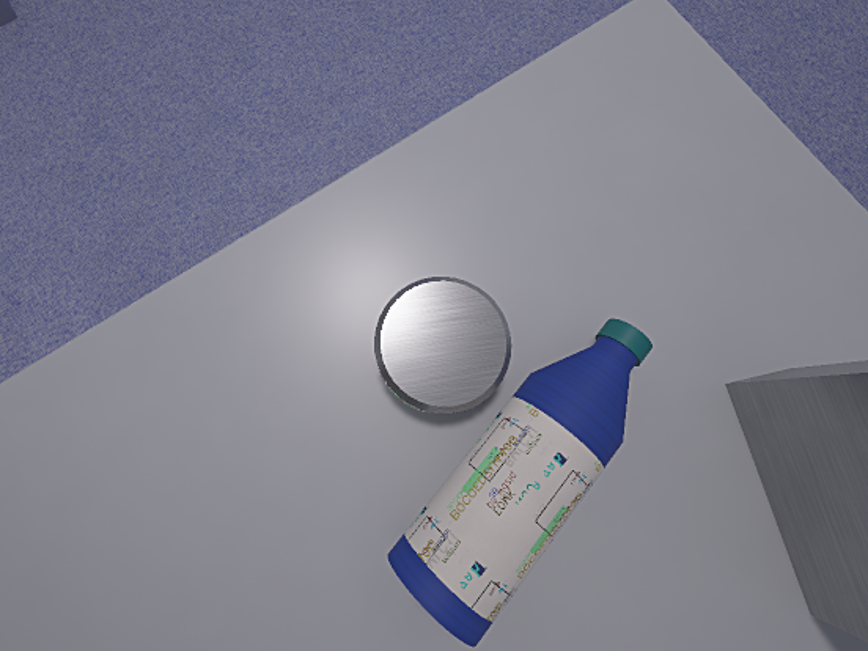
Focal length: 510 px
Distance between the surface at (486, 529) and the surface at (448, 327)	11.2 cm
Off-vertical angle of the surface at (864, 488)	0 degrees
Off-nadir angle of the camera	11 degrees
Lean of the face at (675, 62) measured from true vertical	90 degrees
